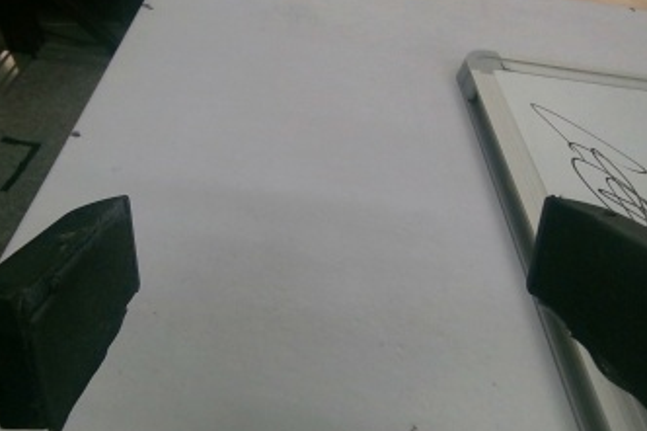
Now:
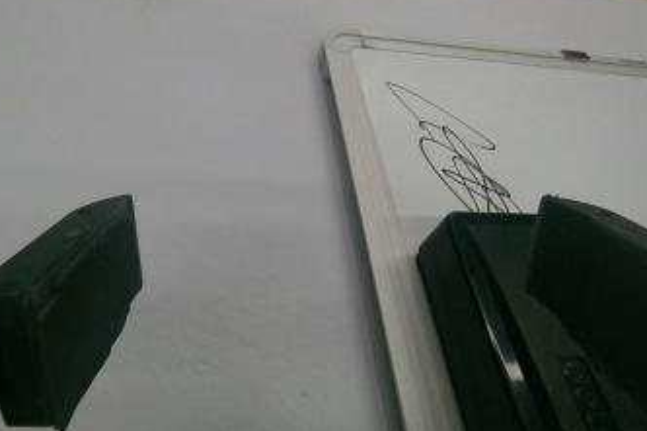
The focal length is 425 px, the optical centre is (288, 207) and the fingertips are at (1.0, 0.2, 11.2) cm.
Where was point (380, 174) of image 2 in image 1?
[541, 188]
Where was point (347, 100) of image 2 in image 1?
[499, 119]
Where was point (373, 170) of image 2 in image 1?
[535, 185]
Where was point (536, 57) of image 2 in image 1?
out of view
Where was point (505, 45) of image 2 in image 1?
[644, 73]
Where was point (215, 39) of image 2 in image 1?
[361, 57]
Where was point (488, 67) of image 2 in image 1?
[628, 93]
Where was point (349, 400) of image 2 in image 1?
[537, 394]
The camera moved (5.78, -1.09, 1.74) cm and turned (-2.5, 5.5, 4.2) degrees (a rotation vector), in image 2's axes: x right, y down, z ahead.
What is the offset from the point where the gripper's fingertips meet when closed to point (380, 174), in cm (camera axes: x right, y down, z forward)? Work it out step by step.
Same point in image 1: (541, 188)
Lens distortion: small
Corrected for the turn = (541, 188) rotated by (2.5, -5.5, -4.2) degrees = (487, 155)
Disparity in x = 487 - 380 = 107 px
Pixels from centre = 487 - 288 = 199 px
Depth = (focal length · move right - pixels from centre · move ahead) / disparity = (425 · 5.78 - 199 · 1.74) / 107 = (2456.5 - 346.26) / 107 = 2110.24 / 107 = 19.7 cm
Right of the camera = (x - centre x) · depth / focal length = (380 - 288) · 19.7 / 425 = 4.3 cm
Down from the camera = (y - centre y) · depth / focal length = (174 - 207) · 19.7 / 425 = -1.5 cm
Offset = (right, down, depth) - fingertips = (4.3, -1.5, 19.7) - (1.0, 0.2, 11.2) = (3.3, -1.7, 8.5) cm
Between the fingers? no
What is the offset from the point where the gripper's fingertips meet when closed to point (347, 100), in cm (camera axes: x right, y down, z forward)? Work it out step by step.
Same point in image 1: (499, 119)
Lens distortion: small
Corrected for the turn = (499, 119) rotated by (2.5, -5.5, -4.2) degrees = (445, 90)
Disparity in x = 445 - 347 = 98 px
Pixels from centre = 445 - 288 = 157 px
Depth = (focal length · move right - pixels from centre · move ahead) / disparity = (425 · 5.78 - 157 · 1.74) / 98 = (2456.5 - 273.18) / 98 = 2183.32 / 98 = 22.3 cm
Right of the camera = (x - centre x) · depth / focal length = (347 - 288) · 22.3 / 425 = 3.1 cm
Down from the camera = (y - centre y) · depth / focal length = (100 - 207) · 22.3 / 425 = -5.6 cm
Offset = (right, down, depth) - fingertips = (3.1, -5.6, 22.3) - (1.0, 0.2, 11.2) = (2.1, -5.8, 11.1) cm
Between the fingers? no
